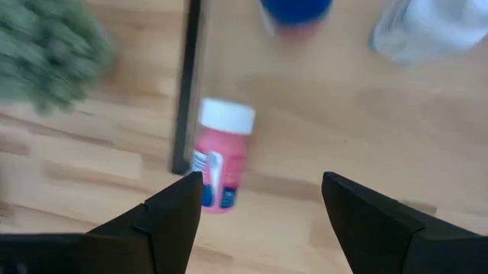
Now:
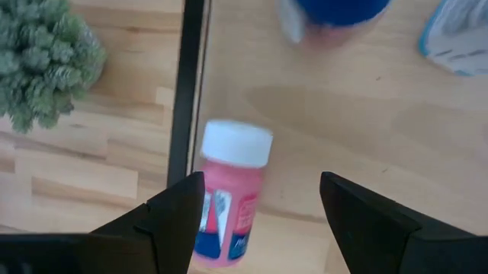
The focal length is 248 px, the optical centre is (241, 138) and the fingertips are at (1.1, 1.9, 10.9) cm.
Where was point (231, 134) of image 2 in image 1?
[224, 109]
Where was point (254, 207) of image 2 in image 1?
[241, 167]
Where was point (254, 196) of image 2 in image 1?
[240, 158]
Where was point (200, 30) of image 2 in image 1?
[198, 26]
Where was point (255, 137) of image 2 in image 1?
[242, 112]
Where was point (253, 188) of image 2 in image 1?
[239, 150]
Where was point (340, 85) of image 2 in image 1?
[310, 73]
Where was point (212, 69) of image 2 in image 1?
[209, 60]
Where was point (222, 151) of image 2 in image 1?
[216, 120]
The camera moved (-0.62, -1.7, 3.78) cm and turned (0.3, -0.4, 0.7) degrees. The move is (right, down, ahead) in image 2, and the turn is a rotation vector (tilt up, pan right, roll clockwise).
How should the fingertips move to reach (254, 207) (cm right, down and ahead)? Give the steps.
In image 1: (241, 167)
Lens distortion: small
Without the rotation = (241, 167) rotated by (-0.3, 0.4, -0.7) degrees = (243, 168)
Disparity in y = 168 - 207 = -39 px
Pixels from centre = 168 - 138 = 30 px
Depth = (focal length × move down - pixels from centre × move ahead) / disparity = (248 × (-1.7) - 30 × 3.78) / (-39) = (-421.6 - 113.4) / (-39) = -535 / (-39) = 13.7 cm
Right of the camera = (x - centre x) × depth / focal length = (254 - 241) × 13.7 / 248 = 0.7 cm
Down from the camera = (y - centre y) × depth / focal length = (207 - 138) × 13.7 / 248 = 3.8 cm
From the fingertips = (right, down, depth) - fingertips = (0.7, 3.8, 13.7) - (1.1, 1.9, 10.9) = (-0.4, 1.9, 2.8) cm
Would the fingertips close on that exact spot? no
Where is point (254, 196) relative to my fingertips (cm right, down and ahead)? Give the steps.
In image 1: (240, 158)
Lens distortion: small
Without the rotation = (240, 158) rotated by (-0.3, 0.4, -0.7) degrees = (242, 159)
Disparity in y = 159 - 196 = -37 px
Pixels from centre = 159 - 138 = 21 px
Depth = (focal length × move down - pixels from centre × move ahead) / disparity = (248 × (-1.7) - 21 × 3.78) / (-37) = (-421.6 - 79.38) / (-37) = -500.98 / (-37) = 13.5 cm
Right of the camera = (x - centre x) × depth / focal length = (254 - 241) × 13.5 / 248 = 0.7 cm
Down from the camera = (y - centre y) × depth / focal length = (196 - 138) × 13.5 / 248 = 3.2 cm
From the fingertips = (right, down, depth) - fingertips = (0.7, 3.2, 13.5) - (1.1, 1.9, 10.9) = (-0.4, 1.3, 2.6) cm
Would the fingertips close on that exact spot? no
